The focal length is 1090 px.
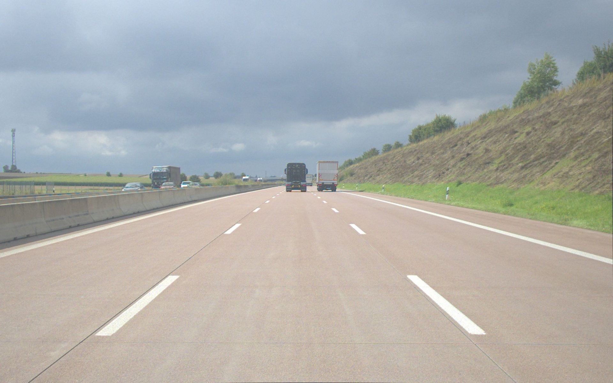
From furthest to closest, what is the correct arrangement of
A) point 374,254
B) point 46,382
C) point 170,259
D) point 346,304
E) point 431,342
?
point 374,254
point 170,259
point 346,304
point 431,342
point 46,382

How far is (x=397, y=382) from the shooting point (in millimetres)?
8088

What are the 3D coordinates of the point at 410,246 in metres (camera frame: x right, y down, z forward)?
(2.26, 1.26, 23.40)

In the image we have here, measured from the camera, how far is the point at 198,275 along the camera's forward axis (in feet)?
53.9

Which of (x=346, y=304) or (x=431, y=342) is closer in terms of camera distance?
(x=431, y=342)

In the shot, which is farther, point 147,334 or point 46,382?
point 147,334

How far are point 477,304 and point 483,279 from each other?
3285 mm

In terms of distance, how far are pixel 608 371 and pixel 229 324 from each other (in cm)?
401

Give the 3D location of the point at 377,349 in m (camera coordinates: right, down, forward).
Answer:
(0.65, 1.44, 9.79)

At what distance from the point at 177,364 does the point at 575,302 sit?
20.7 ft

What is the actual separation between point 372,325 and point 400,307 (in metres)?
1.67

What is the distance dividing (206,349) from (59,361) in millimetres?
1376

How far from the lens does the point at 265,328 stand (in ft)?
35.6

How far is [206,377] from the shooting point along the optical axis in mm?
8281

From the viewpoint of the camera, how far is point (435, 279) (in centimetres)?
1622

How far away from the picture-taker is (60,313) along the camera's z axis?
11.9 metres

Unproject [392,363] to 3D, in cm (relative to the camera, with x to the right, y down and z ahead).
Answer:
(72, 143, 895)

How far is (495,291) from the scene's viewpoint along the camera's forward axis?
14.5 m

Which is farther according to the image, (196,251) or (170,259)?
(196,251)

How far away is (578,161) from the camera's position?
63.4 metres

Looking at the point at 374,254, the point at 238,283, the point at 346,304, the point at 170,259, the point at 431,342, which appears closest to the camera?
the point at 431,342

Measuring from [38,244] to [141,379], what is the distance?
16.0 m

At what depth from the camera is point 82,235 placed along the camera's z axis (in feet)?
87.1
